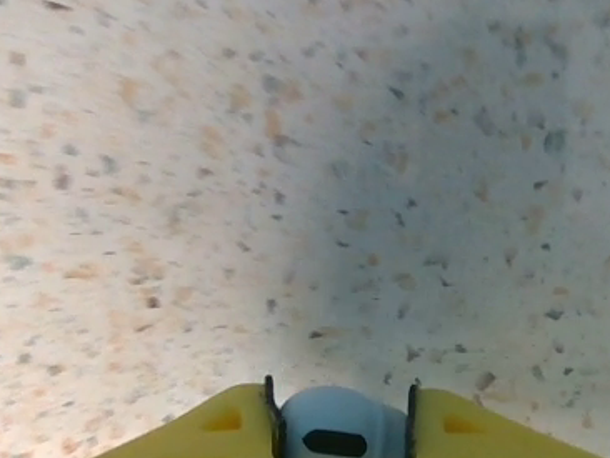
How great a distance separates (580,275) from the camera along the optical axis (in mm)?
100

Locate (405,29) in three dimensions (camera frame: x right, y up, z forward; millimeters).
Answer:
(16, 31, 99)

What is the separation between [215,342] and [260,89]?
4.5 centimetres

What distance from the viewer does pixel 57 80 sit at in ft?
0.378

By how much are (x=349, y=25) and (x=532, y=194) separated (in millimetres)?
39

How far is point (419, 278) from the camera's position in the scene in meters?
0.106

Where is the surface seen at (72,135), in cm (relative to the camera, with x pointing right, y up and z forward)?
(-4.1, 1.7, 11.7)

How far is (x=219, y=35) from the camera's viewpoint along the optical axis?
0.350ft

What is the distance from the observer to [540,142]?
98mm

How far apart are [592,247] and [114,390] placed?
88mm

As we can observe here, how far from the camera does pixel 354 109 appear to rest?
104 millimetres

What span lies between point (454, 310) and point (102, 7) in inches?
3.07

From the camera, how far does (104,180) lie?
117mm

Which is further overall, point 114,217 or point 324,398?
point 114,217

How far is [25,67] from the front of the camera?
116mm

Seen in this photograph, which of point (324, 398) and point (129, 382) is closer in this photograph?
point (324, 398)

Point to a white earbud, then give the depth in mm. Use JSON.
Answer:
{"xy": [339, 442], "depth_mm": 80}

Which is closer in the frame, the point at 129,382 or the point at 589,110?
the point at 589,110
